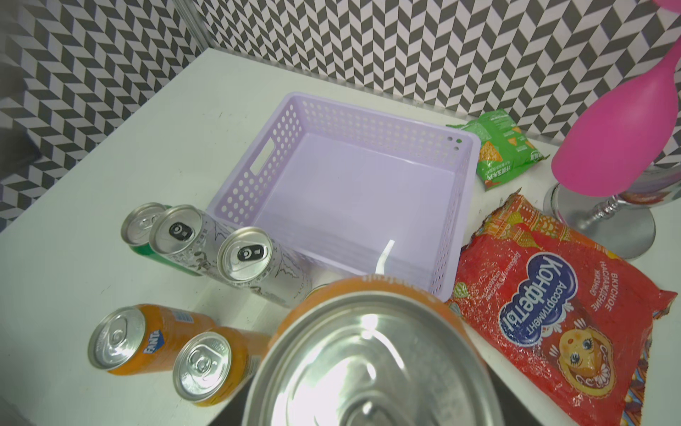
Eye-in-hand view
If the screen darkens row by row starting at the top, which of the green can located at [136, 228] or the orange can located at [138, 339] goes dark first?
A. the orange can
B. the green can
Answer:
B
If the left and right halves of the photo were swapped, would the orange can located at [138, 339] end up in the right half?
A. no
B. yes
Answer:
B
